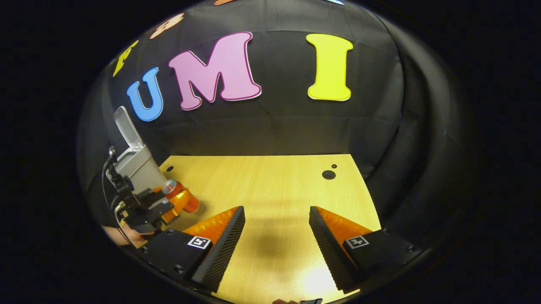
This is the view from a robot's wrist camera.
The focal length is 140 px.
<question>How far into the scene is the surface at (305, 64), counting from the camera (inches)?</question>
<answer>It's roughly 12.9 in from the lens.</answer>
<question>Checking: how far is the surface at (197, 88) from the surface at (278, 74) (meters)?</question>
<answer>Best guess: 0.305 m.</answer>
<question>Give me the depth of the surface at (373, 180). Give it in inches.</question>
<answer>It's 23.9 in away.</answer>
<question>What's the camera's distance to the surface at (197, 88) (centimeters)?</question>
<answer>Approximately 39.4 cm.</answer>
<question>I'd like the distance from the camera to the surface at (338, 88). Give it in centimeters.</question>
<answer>The depth is 37.3 cm.</answer>
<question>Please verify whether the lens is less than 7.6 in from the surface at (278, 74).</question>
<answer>Nope</answer>
